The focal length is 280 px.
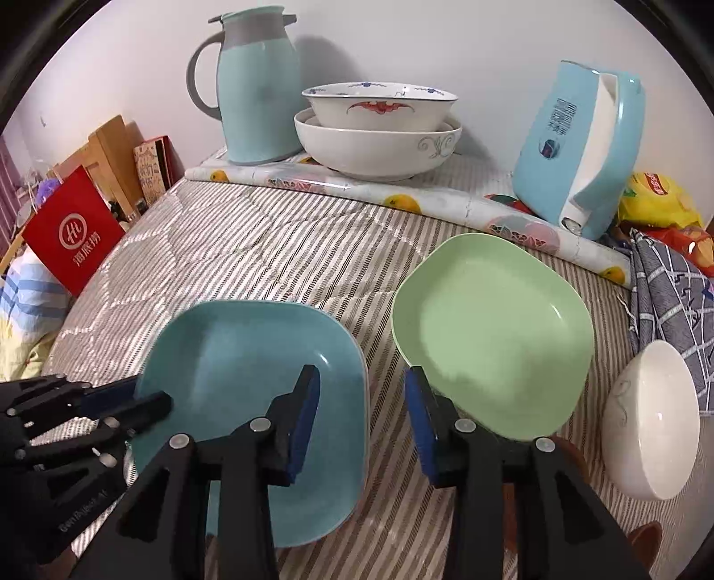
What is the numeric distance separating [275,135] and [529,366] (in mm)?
394

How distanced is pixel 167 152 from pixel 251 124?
45.5cm

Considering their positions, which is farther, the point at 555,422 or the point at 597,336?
the point at 597,336

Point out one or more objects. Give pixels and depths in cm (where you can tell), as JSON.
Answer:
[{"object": "blue thermos jug", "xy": [254, 88], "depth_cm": 24.8}, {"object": "green plate", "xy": [491, 340], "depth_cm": 18.7}, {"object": "small white bowl", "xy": [651, 424]}, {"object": "blue kettle", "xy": [579, 142]}, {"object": "red bag", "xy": [71, 232]}]

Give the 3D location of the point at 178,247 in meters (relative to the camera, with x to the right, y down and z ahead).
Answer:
(-0.207, -0.064, 0.254)

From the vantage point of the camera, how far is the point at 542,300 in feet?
0.64

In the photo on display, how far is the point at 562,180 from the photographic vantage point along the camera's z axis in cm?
20.9

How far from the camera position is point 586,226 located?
0.724 feet

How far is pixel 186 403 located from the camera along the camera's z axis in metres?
0.15

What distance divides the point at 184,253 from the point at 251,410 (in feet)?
0.64

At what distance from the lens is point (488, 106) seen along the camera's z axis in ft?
0.95

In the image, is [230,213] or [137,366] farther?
[230,213]

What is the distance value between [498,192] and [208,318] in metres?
0.34

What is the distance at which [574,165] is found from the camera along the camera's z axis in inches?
7.37

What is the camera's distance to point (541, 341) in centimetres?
18.4

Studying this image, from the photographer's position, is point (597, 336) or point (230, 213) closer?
point (597, 336)

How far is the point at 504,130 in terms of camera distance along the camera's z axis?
1.011 ft

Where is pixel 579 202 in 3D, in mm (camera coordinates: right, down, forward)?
(218, -102, 198)
